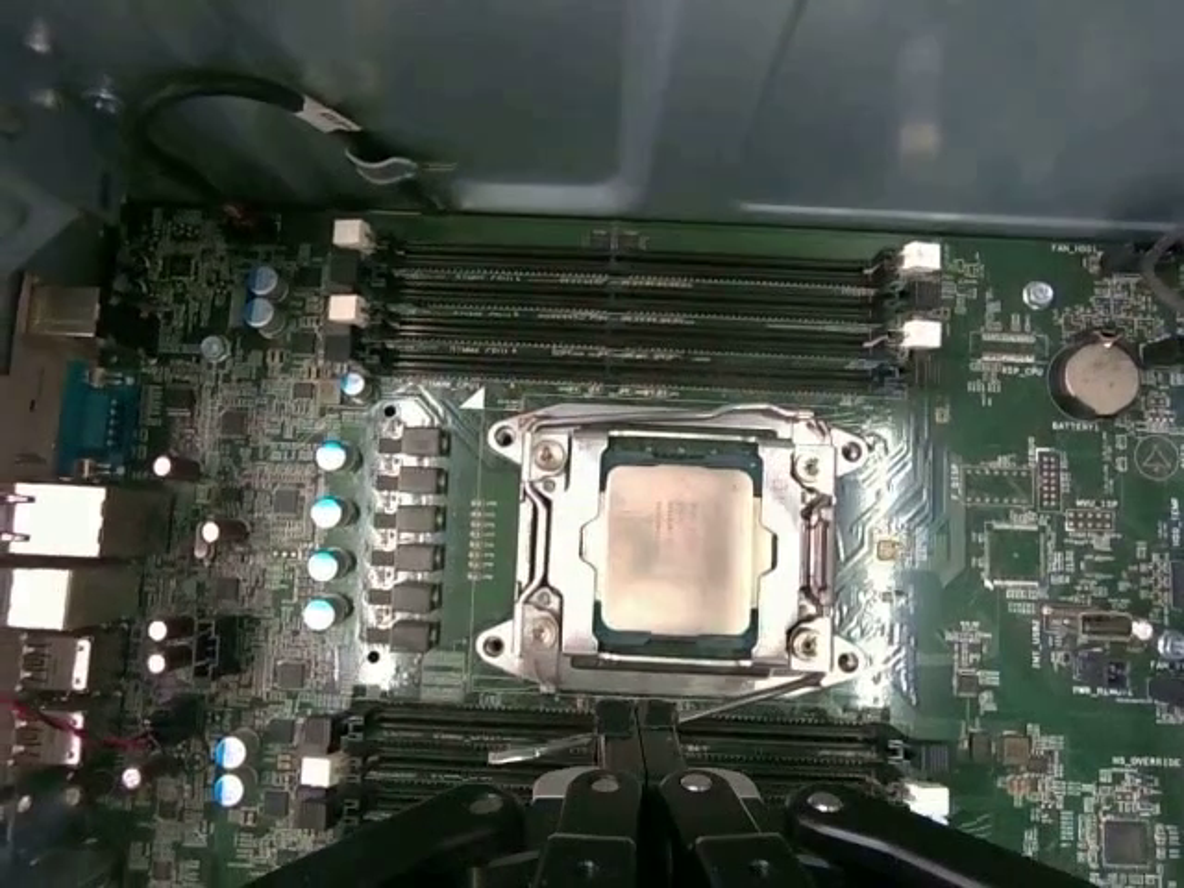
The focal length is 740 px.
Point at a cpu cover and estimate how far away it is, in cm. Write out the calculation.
Position in the image: (550, 557)
Endpoints: (521, 548), (836, 551)
Span in the image = √((836 − 521)² + (551 − 548)²) = 315 px
Real span ≈ 8.2 cm
Distance = focal length × real span / span in the image = 740 × 8.2 / 315 = 19.3 cm
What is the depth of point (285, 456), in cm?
19.9
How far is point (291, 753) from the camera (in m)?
0.192
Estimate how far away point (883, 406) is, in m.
0.200
